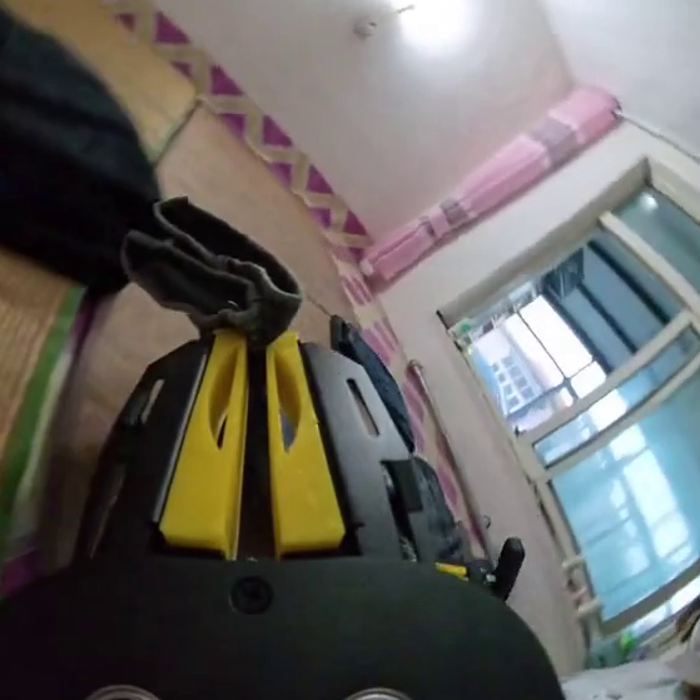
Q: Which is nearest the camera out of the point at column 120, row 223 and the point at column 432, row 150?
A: The point at column 120, row 223
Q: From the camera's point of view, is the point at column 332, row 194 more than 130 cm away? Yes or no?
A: Yes
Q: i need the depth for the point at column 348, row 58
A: Around 171 cm
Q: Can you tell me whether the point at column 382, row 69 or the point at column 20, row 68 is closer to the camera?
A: The point at column 20, row 68
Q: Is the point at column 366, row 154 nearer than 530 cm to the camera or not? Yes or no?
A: Yes
